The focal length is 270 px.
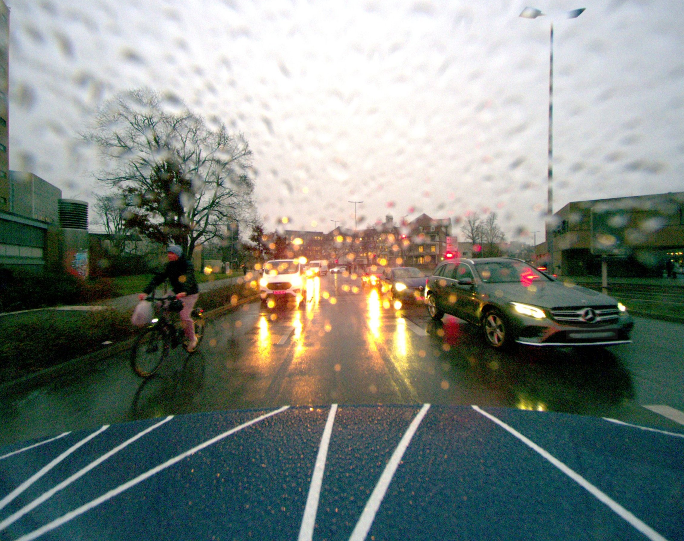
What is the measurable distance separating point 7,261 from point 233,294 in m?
17.4

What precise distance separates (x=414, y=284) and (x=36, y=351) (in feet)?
33.1

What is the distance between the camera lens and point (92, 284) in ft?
37.9

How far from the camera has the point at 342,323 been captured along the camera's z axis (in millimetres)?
7959

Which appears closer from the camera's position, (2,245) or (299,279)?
(299,279)

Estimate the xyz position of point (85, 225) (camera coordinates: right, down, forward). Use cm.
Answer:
(-1132, -197, 1173)

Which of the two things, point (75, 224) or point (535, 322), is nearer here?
point (535, 322)

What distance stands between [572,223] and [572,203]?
6.67 ft

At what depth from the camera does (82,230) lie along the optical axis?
11.6 m

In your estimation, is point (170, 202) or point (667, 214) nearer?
point (170, 202)

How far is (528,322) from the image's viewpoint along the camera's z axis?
4.17 m

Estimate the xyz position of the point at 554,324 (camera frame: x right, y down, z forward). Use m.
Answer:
(3.01, 0.76, 3.98)

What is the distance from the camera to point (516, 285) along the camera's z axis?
6338 mm

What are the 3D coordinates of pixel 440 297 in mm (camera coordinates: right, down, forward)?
(2489, 670, 7009)

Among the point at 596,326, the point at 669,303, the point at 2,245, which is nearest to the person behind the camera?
the point at 596,326

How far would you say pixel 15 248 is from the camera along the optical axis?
1820 centimetres

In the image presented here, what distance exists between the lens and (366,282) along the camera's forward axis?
65.1 ft

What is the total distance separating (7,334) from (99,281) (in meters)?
8.82

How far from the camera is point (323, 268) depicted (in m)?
44.2

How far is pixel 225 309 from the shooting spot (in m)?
10.5

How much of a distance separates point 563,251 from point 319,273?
30.5 metres

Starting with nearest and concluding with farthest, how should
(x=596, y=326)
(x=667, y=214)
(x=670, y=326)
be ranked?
(x=596, y=326)
(x=670, y=326)
(x=667, y=214)

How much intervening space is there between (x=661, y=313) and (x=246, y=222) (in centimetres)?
3242
